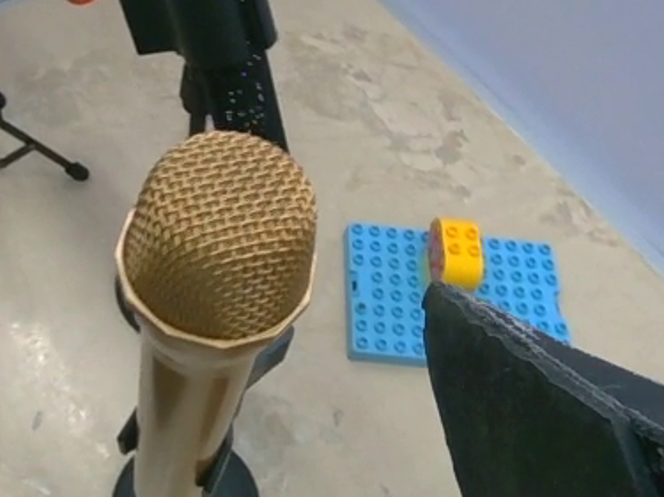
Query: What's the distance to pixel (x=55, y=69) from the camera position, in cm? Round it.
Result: Approximately 76 cm.
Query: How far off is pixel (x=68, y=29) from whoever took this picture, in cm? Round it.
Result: Looks like 79 cm.
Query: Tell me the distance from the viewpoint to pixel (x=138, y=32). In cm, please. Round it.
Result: 42 cm, roughly.
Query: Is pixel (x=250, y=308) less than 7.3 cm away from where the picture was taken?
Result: No
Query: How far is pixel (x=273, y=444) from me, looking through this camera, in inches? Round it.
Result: Somewhere near 24 in.
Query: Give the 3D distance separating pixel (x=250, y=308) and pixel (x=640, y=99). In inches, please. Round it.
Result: Best guess: 27 in.
